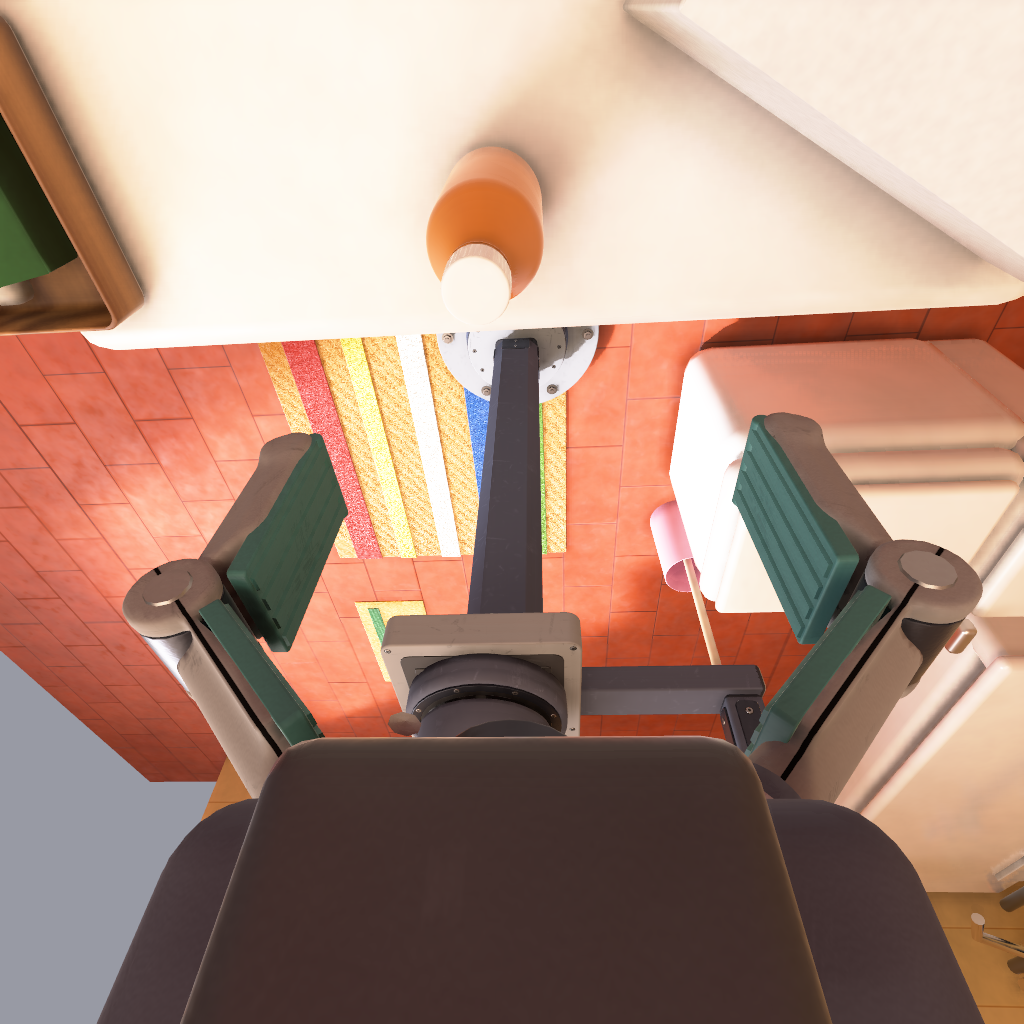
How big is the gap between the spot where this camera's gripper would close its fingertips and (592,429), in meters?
1.36

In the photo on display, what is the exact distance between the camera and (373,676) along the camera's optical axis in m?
2.27

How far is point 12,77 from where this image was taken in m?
0.30

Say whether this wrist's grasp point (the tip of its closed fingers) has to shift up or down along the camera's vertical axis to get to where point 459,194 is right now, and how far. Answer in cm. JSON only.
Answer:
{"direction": "up", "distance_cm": 13.7}

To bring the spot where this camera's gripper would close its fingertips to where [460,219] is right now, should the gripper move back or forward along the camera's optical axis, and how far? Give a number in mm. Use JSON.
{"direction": "forward", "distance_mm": 125}

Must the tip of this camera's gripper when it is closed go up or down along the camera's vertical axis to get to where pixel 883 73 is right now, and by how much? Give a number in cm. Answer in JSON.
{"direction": "up", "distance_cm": 13.0}

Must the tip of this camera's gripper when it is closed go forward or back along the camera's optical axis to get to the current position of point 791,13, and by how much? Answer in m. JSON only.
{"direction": "forward", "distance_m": 0.038}

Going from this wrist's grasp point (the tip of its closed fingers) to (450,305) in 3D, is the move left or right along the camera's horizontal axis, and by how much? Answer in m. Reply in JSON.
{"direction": "left", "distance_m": 0.032}

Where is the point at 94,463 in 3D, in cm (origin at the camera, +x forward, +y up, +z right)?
(158.3, 13.6, -116.7)

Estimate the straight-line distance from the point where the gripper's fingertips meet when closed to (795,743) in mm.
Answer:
81

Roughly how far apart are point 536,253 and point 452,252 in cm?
4.4

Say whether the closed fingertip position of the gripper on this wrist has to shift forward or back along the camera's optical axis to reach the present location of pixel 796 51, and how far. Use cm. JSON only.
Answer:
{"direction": "forward", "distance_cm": 4.6}

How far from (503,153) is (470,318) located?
0.14 meters

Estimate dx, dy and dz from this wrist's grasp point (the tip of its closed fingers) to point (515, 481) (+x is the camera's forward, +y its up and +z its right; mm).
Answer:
(692, 33, 0)

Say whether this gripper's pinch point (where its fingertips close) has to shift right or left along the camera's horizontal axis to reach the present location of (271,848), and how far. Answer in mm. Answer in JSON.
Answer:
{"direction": "left", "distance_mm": 19}

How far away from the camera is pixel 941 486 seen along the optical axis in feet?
3.05

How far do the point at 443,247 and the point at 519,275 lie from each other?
0.126ft

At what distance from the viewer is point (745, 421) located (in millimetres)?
1041

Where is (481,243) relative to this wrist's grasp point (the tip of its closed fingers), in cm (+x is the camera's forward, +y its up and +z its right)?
(10.8, 10.4, -1.8)

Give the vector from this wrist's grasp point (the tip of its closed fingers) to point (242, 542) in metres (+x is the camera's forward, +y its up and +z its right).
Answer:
(-0.031, -0.017, -0.055)
